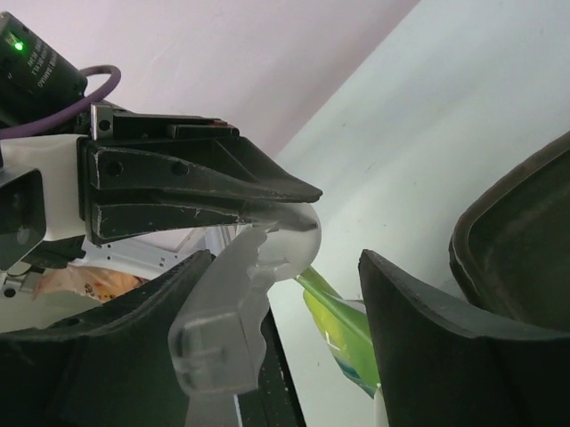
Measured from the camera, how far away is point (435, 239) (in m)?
0.494

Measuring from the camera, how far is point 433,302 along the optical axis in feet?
0.284

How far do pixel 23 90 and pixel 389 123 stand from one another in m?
0.560

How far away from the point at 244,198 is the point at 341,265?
42.3cm

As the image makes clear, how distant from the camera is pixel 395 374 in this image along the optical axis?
0.327ft

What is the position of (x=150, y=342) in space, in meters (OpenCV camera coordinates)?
(-0.032, 0.030, 0.081)

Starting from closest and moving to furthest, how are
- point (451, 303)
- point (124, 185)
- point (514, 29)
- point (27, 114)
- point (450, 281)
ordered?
point (451, 303) → point (124, 185) → point (27, 114) → point (450, 281) → point (514, 29)

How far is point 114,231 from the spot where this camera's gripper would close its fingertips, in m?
0.106

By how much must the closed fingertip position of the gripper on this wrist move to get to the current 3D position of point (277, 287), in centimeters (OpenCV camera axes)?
(-2.2, 12.5, 53.8)

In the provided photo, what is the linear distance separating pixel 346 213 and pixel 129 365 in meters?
0.578

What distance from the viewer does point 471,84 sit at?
0.546 m

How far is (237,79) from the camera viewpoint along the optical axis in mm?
750

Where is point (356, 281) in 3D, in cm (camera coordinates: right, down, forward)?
(10.9, 10.6, 56.3)

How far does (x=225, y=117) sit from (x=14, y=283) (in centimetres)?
69.0

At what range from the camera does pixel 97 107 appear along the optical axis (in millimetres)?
181

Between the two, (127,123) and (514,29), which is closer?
(127,123)

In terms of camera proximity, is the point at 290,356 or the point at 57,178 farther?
the point at 290,356

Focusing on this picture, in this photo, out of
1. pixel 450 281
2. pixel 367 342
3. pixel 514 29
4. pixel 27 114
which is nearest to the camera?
pixel 27 114

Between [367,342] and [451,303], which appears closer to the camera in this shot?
[451,303]

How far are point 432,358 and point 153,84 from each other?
0.766 m

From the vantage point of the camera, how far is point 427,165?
1.800 feet

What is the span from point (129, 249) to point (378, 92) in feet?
1.780

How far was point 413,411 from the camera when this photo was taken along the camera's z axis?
87 mm

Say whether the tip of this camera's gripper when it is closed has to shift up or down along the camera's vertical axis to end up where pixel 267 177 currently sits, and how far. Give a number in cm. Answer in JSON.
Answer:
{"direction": "up", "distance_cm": 4.1}

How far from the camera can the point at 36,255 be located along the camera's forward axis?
467mm

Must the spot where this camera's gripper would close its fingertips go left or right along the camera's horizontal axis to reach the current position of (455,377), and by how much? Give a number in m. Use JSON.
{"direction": "right", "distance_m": 0.032}

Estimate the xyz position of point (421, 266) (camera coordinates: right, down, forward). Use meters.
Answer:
(0.189, 0.072, 0.495)
